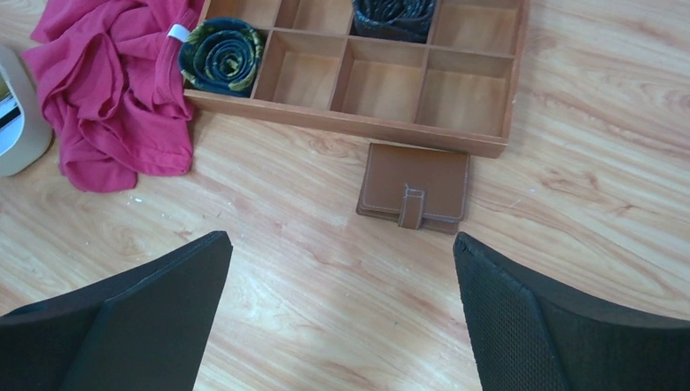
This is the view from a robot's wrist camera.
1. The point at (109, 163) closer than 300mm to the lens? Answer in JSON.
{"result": false}
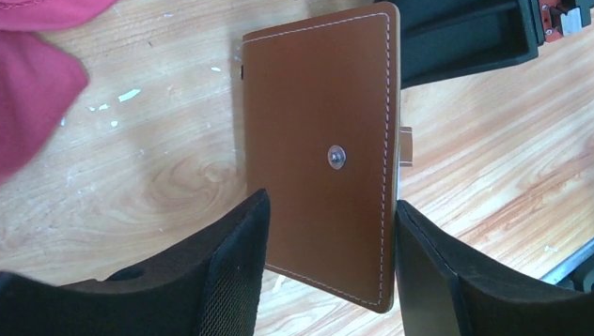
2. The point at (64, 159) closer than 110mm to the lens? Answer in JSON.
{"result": false}
